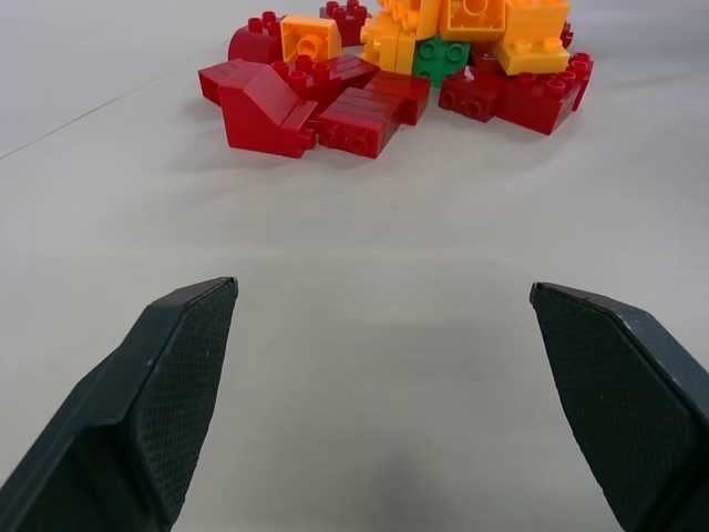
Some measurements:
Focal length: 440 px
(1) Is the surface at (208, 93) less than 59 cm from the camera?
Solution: Yes
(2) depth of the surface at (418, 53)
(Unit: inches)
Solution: 9.3 in
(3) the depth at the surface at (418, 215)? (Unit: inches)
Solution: 7.2 in
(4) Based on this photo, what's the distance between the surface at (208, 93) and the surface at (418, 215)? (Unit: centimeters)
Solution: 14.2 cm
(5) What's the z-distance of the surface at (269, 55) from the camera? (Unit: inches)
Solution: 10.0 in
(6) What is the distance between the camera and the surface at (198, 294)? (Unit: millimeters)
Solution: 83 mm
